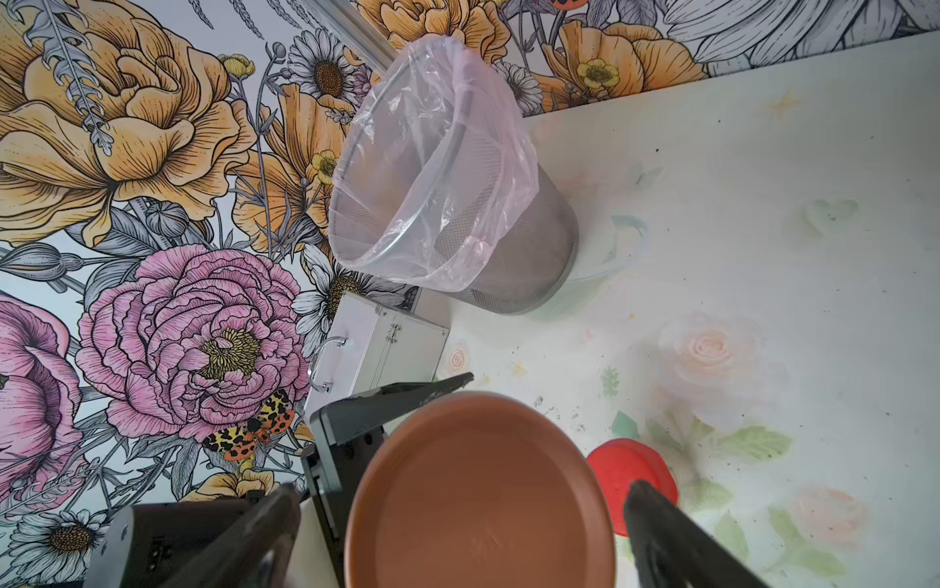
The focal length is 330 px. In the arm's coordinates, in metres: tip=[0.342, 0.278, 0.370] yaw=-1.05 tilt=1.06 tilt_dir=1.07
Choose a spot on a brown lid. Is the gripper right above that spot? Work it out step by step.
Brown lid: at (481, 507)
Spot straight below the gripper: (482, 492)
Gap right in the picture ~ -0.001 m
Gap up in the picture ~ -0.004 m
Picture right, in the arm's axes = (cos(yaw), sin(yaw)) = (cos(-1.05), sin(-1.05)) = (0.498, -0.867)
Picture up, in the arm's axes = (-sin(yaw), cos(yaw)) = (0.867, 0.498)
Move = gap right * picture right + gap up * picture up = -0.001 * (0.498, -0.867) + (-0.004) * (0.867, 0.498) = (-0.004, -0.001) m
Target = tip + move = (0.342, 0.278) + (-0.004, -0.001) = (0.338, 0.277) m
Length of the move = sqrt((-0.004)**2 + (-0.001)**2) = 0.004 m
Lined up (within 0.02 m)? 0.004 < 0.02, so yes
